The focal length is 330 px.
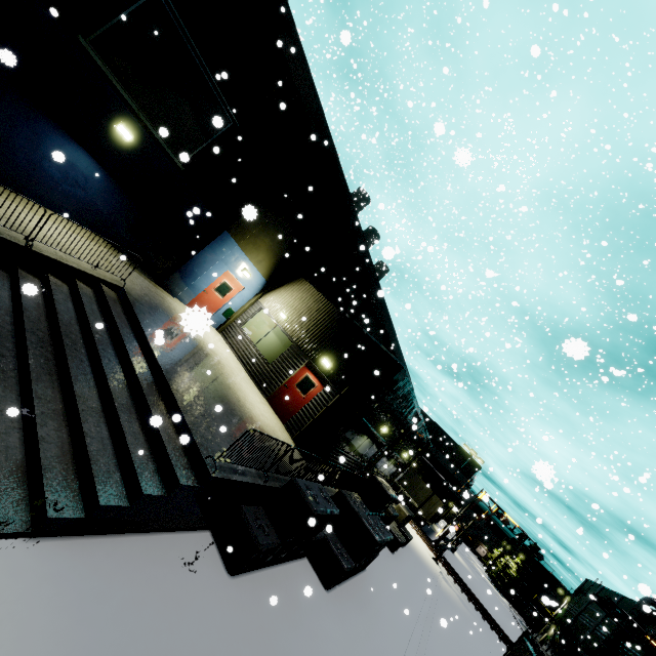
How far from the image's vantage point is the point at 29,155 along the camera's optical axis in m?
9.22

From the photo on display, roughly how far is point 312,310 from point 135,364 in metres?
9.12

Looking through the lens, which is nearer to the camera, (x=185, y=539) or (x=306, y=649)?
(x=185, y=539)

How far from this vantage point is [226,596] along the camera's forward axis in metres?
6.00

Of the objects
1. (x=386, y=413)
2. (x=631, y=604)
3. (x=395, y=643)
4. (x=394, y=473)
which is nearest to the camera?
(x=395, y=643)

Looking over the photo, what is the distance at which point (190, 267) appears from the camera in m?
13.6

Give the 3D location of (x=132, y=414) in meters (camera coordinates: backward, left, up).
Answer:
(-6.18, 3.68, -1.63)

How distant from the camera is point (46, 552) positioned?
13.4 ft

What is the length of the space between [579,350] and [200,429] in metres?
6.52

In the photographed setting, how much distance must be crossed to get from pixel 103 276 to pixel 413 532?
35146 mm

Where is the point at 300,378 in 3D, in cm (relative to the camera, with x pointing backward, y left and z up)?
(-1395, 116, -216)

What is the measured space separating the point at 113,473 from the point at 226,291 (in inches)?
454

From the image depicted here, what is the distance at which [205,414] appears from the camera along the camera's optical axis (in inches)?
297

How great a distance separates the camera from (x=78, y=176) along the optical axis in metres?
10.1

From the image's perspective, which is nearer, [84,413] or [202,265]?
[84,413]

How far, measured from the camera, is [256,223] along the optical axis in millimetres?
14227

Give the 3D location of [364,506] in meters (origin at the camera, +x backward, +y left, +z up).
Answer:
(-12.09, -1.34, -6.59)

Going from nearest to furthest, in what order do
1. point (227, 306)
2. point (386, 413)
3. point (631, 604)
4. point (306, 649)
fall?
point (306, 649)
point (386, 413)
point (227, 306)
point (631, 604)

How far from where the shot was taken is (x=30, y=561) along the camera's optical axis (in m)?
3.88

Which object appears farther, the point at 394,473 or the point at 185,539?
the point at 394,473

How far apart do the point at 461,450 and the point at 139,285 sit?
146 feet

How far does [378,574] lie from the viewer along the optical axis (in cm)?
1412

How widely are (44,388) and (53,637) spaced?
11.7 ft
